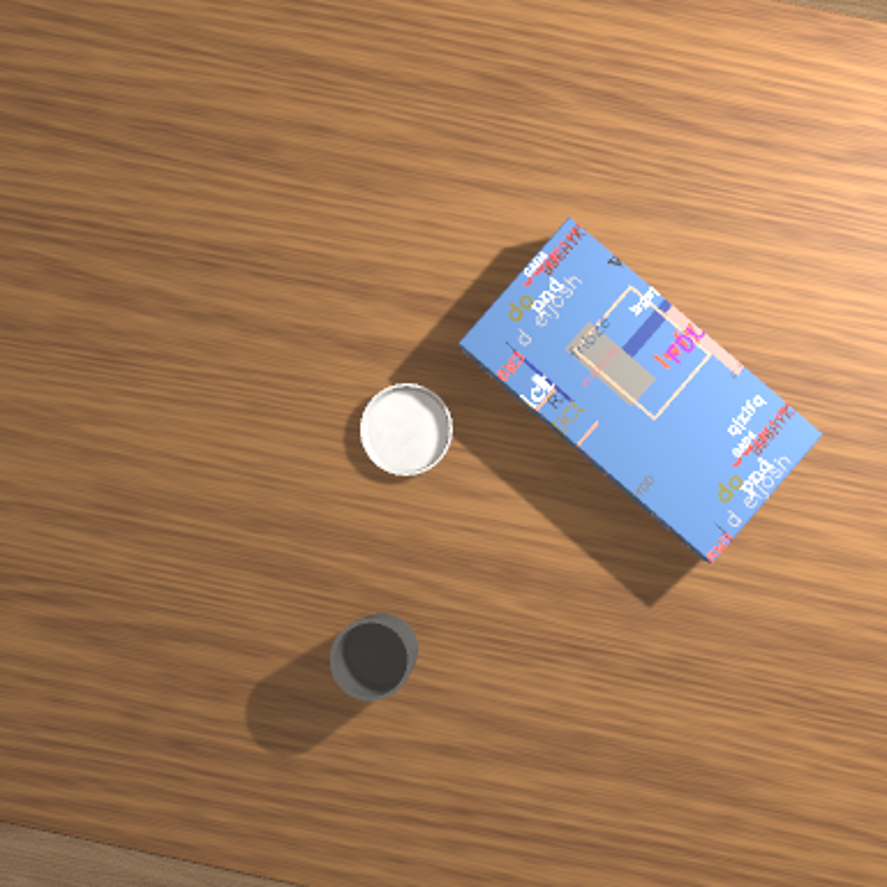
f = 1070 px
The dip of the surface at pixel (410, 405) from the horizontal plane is 1 deg.
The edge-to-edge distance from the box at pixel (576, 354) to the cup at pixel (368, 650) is 163 millimeters.
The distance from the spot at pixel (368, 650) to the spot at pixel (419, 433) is 151 millimeters.
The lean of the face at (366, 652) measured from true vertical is 90 deg.
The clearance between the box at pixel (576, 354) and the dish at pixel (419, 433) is 34 millimeters.
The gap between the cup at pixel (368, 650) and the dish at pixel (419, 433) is 94 millimeters.
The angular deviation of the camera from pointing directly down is 6 deg.
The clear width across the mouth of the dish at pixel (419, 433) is 59 millimeters.
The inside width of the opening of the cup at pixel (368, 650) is 47 millimeters.
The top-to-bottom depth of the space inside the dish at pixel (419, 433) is 8 millimeters.
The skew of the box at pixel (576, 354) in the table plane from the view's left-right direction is 41 deg.
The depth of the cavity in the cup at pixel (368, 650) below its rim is 42 millimeters.
